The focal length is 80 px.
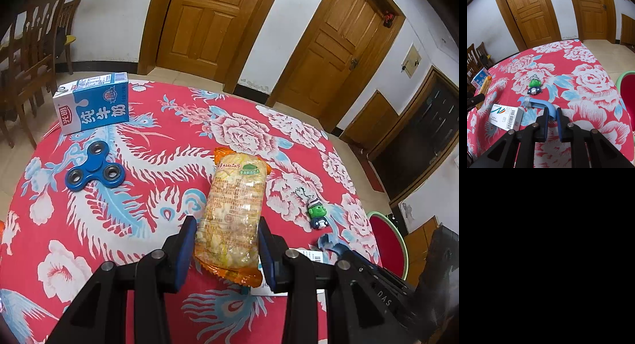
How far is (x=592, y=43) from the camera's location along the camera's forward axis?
4.583 ft

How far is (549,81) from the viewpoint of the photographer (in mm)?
180

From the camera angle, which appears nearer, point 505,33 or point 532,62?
point 532,62

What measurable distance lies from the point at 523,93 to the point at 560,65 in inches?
4.70

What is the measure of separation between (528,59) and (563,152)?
0.968ft

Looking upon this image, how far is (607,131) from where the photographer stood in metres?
0.082

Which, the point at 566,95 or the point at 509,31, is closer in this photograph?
the point at 566,95

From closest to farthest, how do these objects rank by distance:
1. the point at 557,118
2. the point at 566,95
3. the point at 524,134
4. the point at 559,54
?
the point at 524,134
the point at 557,118
the point at 566,95
the point at 559,54

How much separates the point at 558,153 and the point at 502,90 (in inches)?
8.77

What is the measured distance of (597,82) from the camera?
144mm

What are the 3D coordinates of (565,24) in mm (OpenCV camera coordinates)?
(262, -1147, 1189)

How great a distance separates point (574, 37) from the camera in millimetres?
1404

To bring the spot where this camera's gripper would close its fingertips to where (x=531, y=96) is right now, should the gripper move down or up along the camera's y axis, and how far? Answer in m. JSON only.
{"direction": "up", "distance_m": 0.020}

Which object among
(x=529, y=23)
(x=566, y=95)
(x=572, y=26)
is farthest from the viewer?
(x=529, y=23)

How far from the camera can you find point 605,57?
3.360 ft

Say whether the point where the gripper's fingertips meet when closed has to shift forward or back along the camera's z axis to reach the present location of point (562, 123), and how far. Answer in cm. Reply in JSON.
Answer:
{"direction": "back", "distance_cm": 4.8}

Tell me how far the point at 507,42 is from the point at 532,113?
1.916 metres

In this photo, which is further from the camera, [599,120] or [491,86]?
[491,86]

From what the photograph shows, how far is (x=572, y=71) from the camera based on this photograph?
18.3 cm

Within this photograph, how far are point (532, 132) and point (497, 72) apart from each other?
374 millimetres

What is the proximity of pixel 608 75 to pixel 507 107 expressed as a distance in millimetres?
229

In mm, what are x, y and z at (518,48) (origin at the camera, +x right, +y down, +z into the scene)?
(-751, -832, 1592)

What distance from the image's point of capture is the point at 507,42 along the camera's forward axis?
1.444 m

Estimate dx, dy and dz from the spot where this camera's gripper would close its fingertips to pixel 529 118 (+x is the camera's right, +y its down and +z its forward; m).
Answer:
(-0.043, 0.017, 0.007)

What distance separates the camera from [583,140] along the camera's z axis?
50mm

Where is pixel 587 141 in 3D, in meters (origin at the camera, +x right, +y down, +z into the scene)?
(0.037, 0.056, 0.057)

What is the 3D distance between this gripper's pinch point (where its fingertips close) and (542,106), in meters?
0.022
